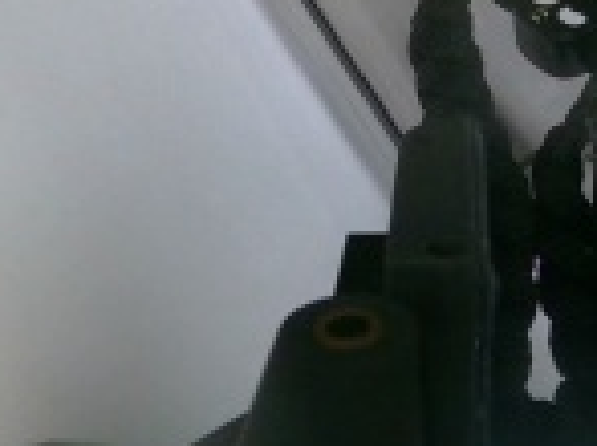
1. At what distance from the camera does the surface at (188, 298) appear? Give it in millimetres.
Close to 178 millimetres.
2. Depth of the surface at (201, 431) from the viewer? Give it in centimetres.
Somewhere near 17.3 centimetres.
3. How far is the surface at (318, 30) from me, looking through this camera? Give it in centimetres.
I'd estimate 18.1 centimetres.
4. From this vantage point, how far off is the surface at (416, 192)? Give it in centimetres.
Depth: 8.3 centimetres.
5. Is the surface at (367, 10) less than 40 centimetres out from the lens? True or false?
True
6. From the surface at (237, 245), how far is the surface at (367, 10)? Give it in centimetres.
5.4 centimetres
